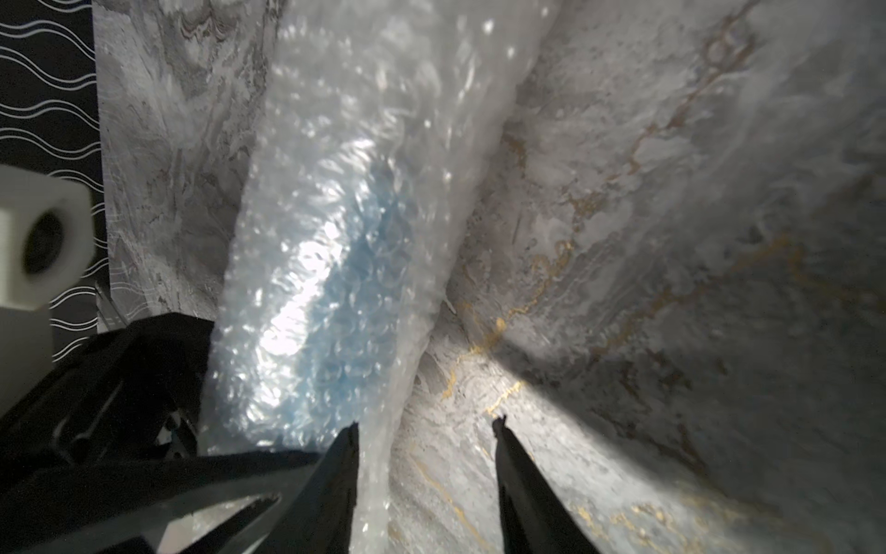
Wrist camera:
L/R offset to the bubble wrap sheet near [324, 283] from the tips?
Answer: left: 34 mm
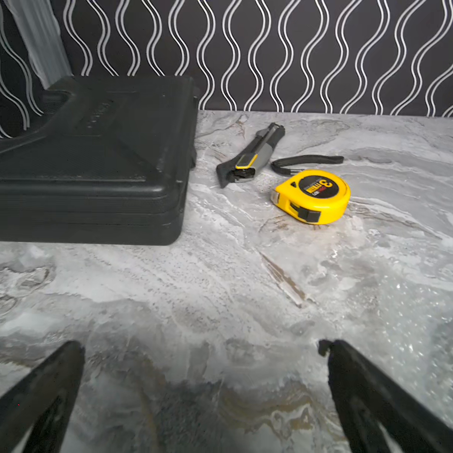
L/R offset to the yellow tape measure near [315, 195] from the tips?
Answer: right: 97 mm
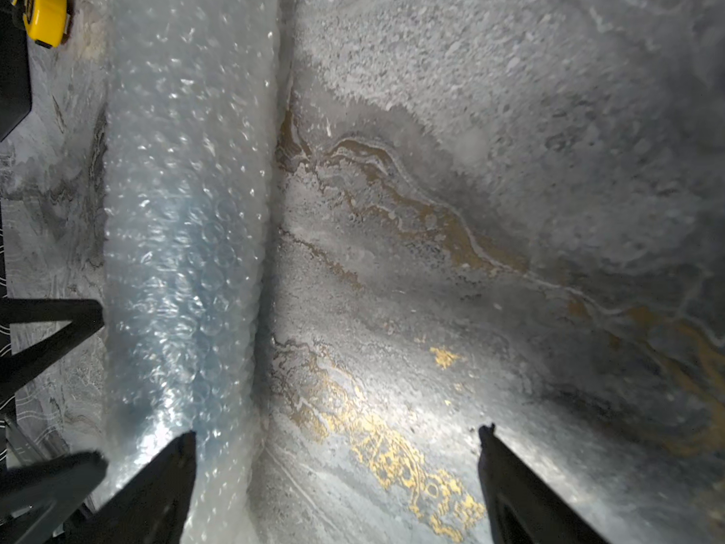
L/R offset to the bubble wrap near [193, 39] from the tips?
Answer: left: 61 mm
